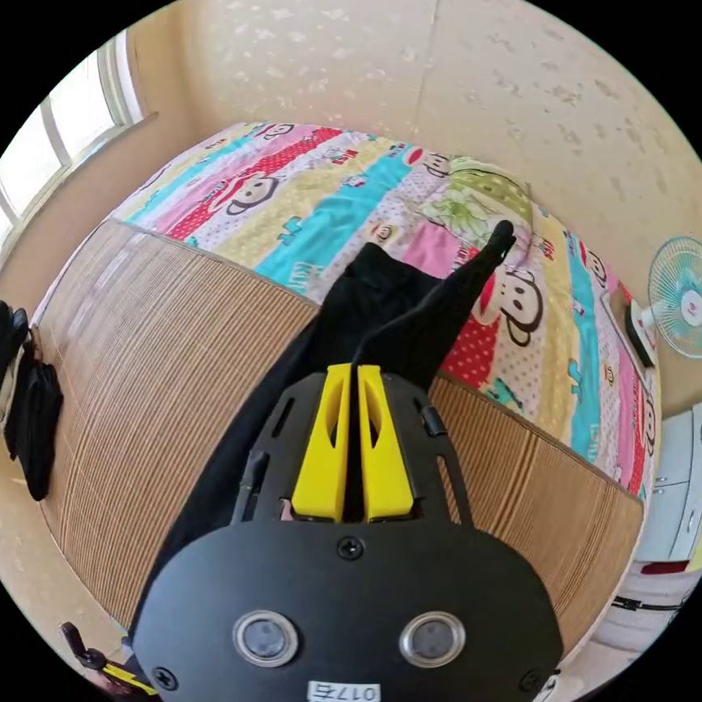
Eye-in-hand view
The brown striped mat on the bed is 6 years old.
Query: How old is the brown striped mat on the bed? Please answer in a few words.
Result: 6 years old
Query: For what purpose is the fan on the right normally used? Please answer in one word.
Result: Cooling
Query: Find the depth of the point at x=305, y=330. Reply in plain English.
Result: The point at x=305, y=330 is at a depth of 32.1 centimeters.
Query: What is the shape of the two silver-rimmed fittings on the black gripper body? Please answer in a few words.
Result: Round, like discs
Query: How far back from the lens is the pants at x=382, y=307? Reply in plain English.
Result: Seen from the camera, the pants at x=382, y=307 lies at a depth of 33.5 centimeters.
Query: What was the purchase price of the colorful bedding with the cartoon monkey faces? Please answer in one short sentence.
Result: The price of the bedding cannot be determined from the photo.
